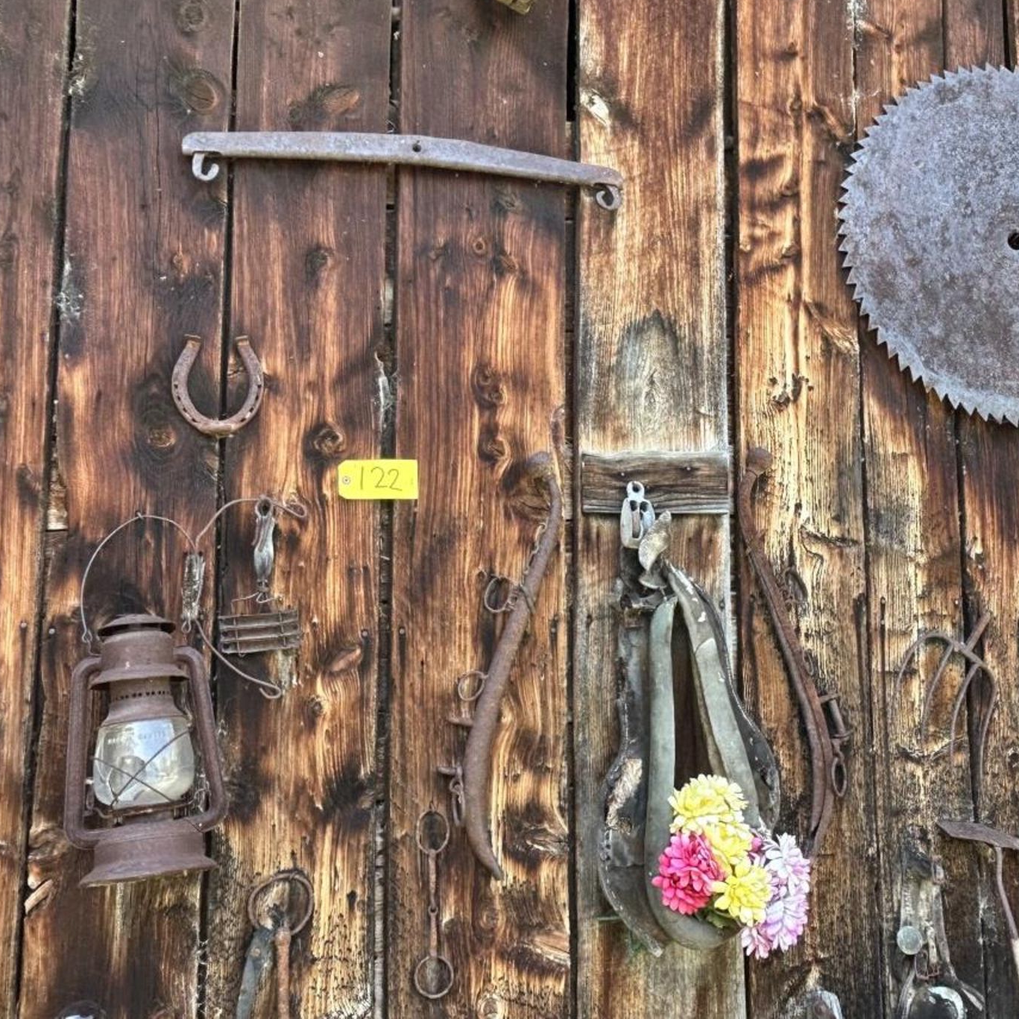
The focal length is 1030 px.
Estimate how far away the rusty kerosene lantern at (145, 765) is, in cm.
122.8
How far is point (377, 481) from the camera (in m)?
1.451
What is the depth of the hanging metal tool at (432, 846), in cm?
139.7
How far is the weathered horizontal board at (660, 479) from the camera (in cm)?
153.6
